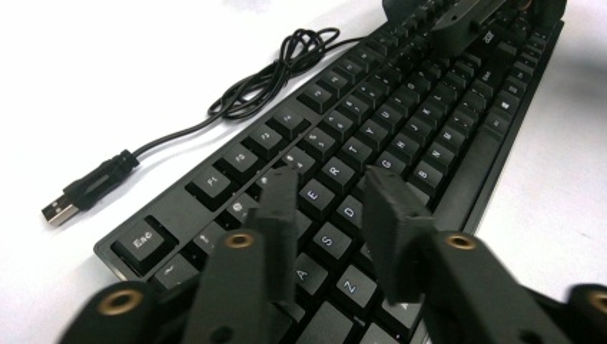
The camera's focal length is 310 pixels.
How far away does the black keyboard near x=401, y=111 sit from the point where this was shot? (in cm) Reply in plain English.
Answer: Seen from the camera, the black keyboard near x=401, y=111 lies at a depth of 19.6 centimetres.
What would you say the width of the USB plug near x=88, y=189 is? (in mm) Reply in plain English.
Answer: The width across the USB plug near x=88, y=189 works out to 12 millimetres.
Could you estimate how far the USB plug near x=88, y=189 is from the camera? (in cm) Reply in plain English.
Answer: Measured from the camera, the USB plug near x=88, y=189 is 14.7 centimetres away.
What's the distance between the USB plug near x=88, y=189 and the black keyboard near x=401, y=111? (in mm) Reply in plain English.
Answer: distance from the USB plug near x=88, y=189 to the black keyboard near x=401, y=111 is roughly 178 millimetres
